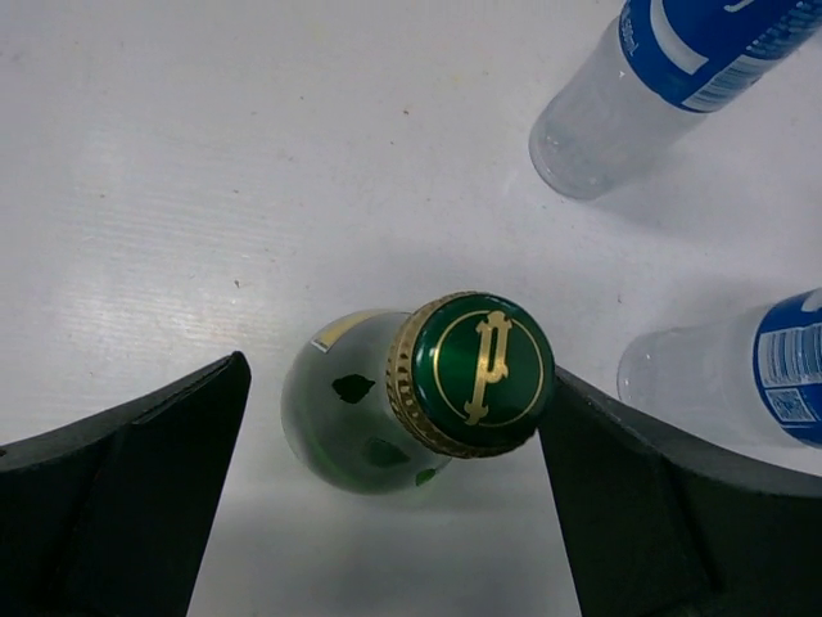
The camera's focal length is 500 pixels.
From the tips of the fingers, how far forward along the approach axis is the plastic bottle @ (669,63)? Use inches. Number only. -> 5.2
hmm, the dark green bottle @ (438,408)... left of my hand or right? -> right
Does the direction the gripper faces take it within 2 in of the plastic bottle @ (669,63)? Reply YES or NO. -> NO.
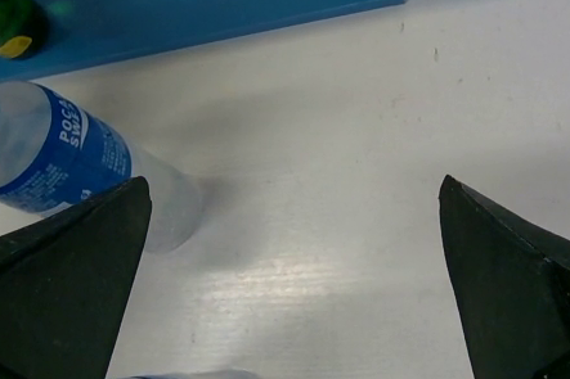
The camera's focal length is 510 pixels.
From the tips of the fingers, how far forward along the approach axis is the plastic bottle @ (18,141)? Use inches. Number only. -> 2.4
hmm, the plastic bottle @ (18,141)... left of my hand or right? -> left
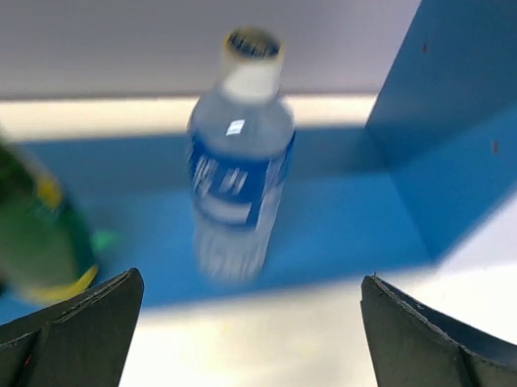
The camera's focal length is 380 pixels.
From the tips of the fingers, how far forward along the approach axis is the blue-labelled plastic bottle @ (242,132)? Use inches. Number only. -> 3.5
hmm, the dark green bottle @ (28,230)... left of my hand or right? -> left
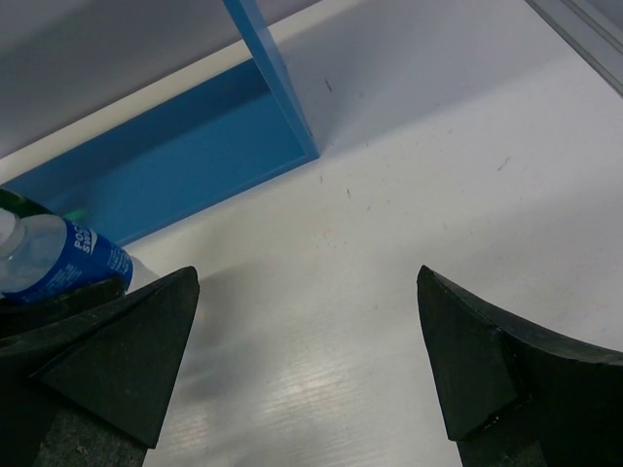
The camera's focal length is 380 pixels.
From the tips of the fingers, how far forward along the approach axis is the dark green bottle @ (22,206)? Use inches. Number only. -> 8.0
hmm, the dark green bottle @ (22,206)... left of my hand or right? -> left
